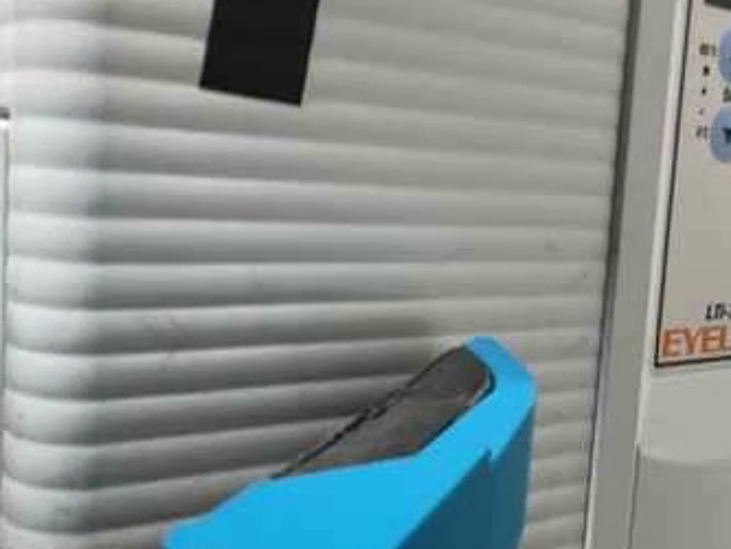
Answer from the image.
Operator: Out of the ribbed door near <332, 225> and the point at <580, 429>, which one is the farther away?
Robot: The point at <580, 429> is farther.
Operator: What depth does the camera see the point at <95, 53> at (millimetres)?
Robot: It's 124 millimetres away.
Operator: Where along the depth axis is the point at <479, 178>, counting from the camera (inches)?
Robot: 6.0 inches or so.
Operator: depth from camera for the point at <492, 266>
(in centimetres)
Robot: The camera is 15.7 centimetres from the point at <492, 266>.
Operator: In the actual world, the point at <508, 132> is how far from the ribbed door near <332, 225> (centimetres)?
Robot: About 3.4 centimetres, straight-line.
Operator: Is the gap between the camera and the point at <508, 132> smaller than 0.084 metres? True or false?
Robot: false
